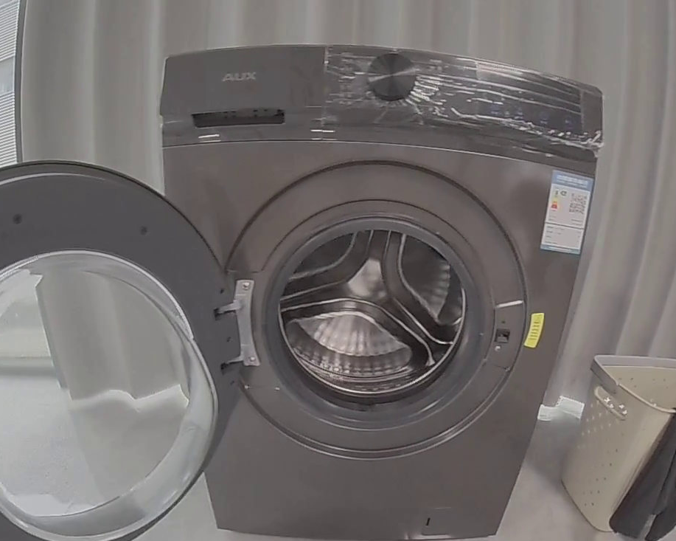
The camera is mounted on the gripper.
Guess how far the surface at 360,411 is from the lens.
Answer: around 0.594 m
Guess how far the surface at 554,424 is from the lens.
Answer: around 1.103 m
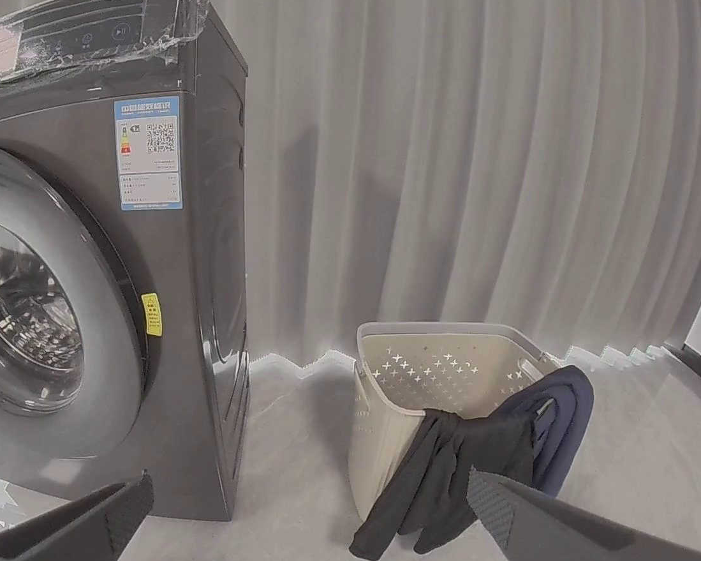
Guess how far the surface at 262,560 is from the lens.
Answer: around 0.482 m
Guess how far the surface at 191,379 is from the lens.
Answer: around 0.385 m
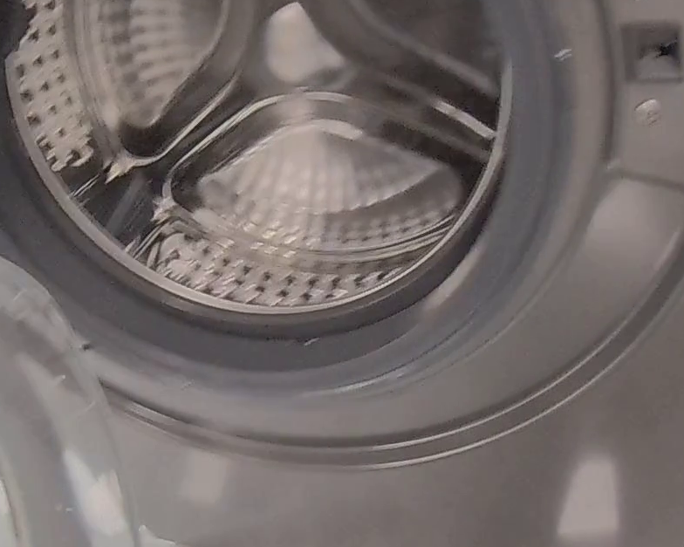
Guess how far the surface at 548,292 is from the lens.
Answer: around 0.221 m
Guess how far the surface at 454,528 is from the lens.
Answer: around 0.341 m
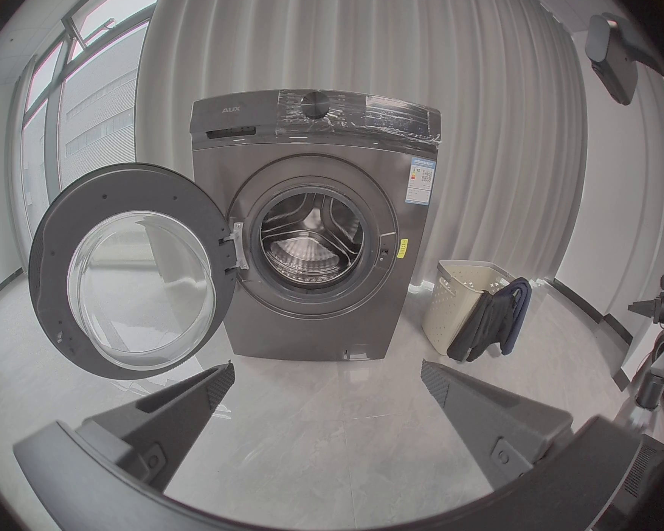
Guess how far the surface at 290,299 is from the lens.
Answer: around 0.579 m
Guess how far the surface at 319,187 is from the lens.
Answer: around 0.440 m
